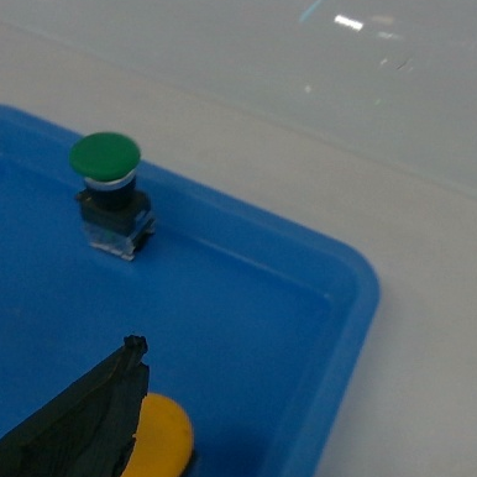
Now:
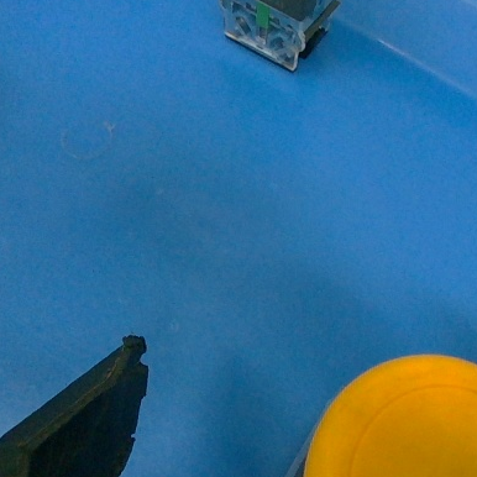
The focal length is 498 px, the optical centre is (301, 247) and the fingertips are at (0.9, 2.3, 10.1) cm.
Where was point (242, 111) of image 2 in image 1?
[100, 288]
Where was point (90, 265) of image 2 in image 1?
[15, 395]
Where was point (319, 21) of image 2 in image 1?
[142, 232]
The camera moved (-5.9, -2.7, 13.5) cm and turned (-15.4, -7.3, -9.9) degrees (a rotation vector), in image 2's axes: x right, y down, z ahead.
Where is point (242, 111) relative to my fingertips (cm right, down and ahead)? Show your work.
Same point in image 1: (100, 288)
Lens distortion: small
With the camera's turn undone = (100, 288) rotated by (15.4, 7.3, 9.9) degrees = (175, 125)
Parallax in x = 175 - 242 = -67 px
Pixels from centre = 175 - 301 = -126 px
Depth = (focal length * move right - pixels from centre * move ahead) / parallax = (498 * (-5.9) - (-126) * 13.5) / (-67) = (-2938.2 - (-1701)) / (-67) = -1237.2 / (-67) = 18.5 cm
Right of the camera = (x - centre x) * depth / focal length = (242 - 301) * 18.5 / 498 = -2.2 cm
Down from the camera = (y - centre y) * depth / focal length = (111 - 247) * 18.5 / 498 = -5.1 cm
Offset = (right, down, depth) - fingertips = (-2.2, -5.1, 18.5) - (0.9, 2.3, 10.1) = (-3.1, -7.4, 8.4) cm
Between the fingers? no
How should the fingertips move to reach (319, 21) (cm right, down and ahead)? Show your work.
Same point in image 1: (142, 232)
Lens distortion: small
With the camera's turn undone = (142, 232) rotated by (15.4, 7.3, 9.9) degrees = (220, 74)
Parallax in x = 220 - 319 = -99 px
Pixels from centre = 220 - 301 = -81 px
Depth = (focal length * move right - pixels from centre * move ahead) / parallax = (498 * (-5.9) - (-81) * 13.5) / (-99) = (-2938.2 - (-1093.5)) / (-99) = -1844.7 / (-99) = 18.6 cm
Right of the camera = (x - centre x) * depth / focal length = (319 - 301) * 18.6 / 498 = 0.7 cm
Down from the camera = (y - centre y) * depth / focal length = (21 - 247) * 18.6 / 498 = -8.4 cm
Offset = (right, down, depth) - fingertips = (0.7, -8.4, 18.6) - (0.9, 2.3, 10.1) = (-0.2, -10.7, 8.5) cm
Between the fingers? no
